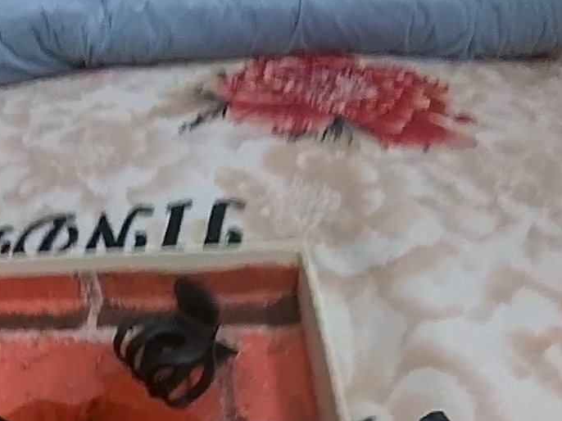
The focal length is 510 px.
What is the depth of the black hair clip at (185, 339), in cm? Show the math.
True size ≈ 4.7 cm
Endpoints: (137, 378), (219, 313)
Size in the image = √((219 - 137)² + (378 - 313)²) = 105 px
Depth = focal length × true size / size in the image = 510 × 4.7 / 105 = 22.8 cm
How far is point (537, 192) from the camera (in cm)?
34.4
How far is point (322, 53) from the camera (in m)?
0.596
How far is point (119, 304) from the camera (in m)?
0.286
